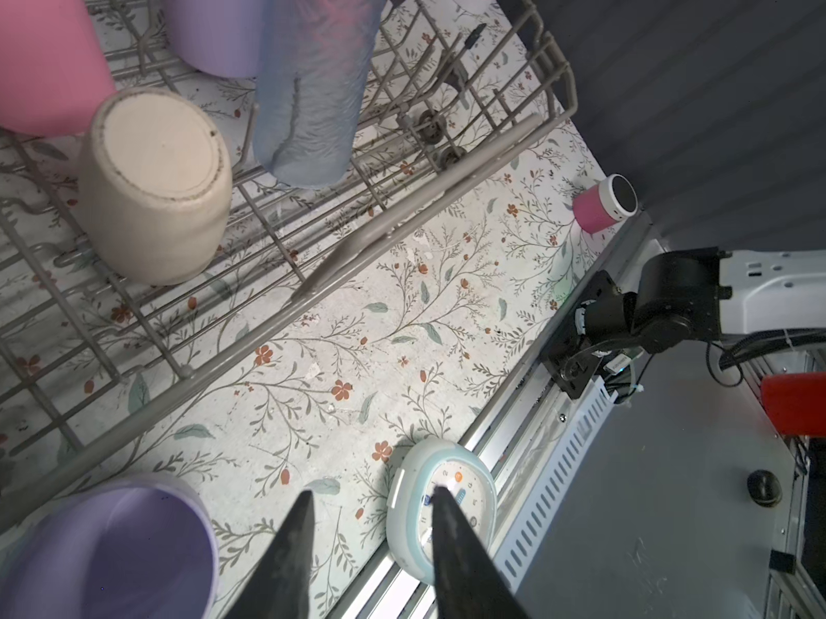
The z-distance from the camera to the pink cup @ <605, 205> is 48.6 cm.
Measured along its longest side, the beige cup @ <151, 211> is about 10.1 cm.
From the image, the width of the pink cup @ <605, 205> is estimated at 5.7 cm.
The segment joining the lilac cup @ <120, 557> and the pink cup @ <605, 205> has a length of 62.0 cm.
